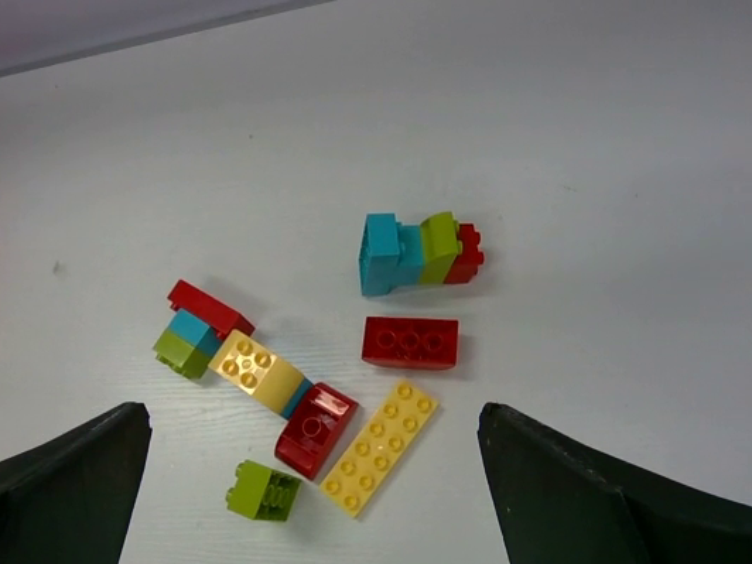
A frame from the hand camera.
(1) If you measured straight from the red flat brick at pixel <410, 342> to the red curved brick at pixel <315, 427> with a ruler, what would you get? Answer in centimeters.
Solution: 8.6 centimeters
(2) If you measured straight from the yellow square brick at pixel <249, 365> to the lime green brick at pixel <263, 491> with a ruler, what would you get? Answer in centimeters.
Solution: 8.0 centimeters
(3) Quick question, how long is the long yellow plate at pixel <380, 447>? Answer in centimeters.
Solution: 9.3 centimeters
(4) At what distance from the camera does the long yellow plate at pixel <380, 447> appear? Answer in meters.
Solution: 0.368 meters
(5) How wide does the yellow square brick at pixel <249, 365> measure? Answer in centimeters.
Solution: 3.0 centimeters
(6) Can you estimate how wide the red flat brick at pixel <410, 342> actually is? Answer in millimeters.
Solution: 34 millimeters
